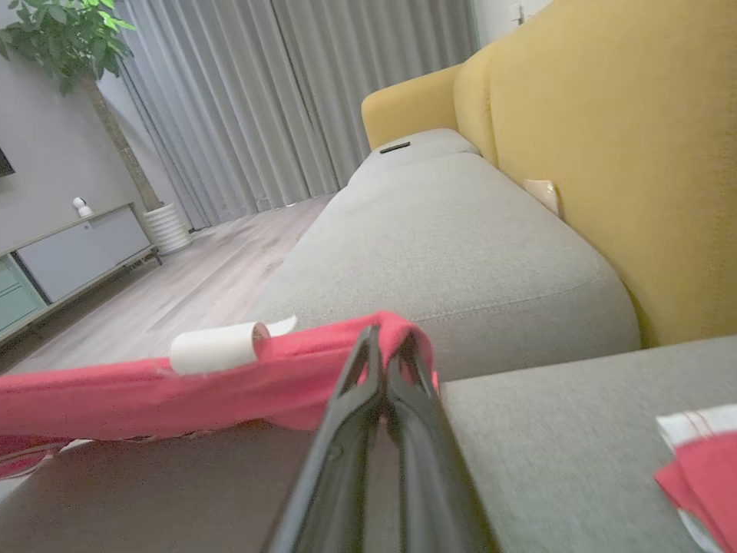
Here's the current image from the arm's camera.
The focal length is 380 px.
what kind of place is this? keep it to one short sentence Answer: it looks like a living room in a home.
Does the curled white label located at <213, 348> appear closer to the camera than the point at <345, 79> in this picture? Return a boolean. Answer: true
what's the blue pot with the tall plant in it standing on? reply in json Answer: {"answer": "the floor", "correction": "the pot is white, not blue"}
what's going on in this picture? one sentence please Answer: a gripper is pinching a piece of pinkish-red fabric with a white tag over a couch, with a plant, a low cabinet and long curtains in the background.
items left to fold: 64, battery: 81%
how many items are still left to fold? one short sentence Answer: there are 64 items left to fold.
